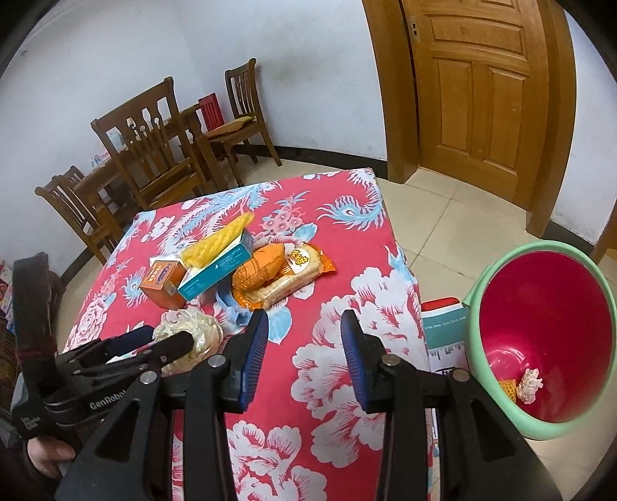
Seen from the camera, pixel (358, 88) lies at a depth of 1041 mm.
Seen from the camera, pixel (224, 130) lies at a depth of 1487 mm.
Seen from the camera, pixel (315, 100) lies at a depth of 1284 mm.
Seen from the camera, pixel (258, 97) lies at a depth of 1565 mm.
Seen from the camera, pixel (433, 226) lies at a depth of 1011 mm.
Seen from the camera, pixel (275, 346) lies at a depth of 200 mm.
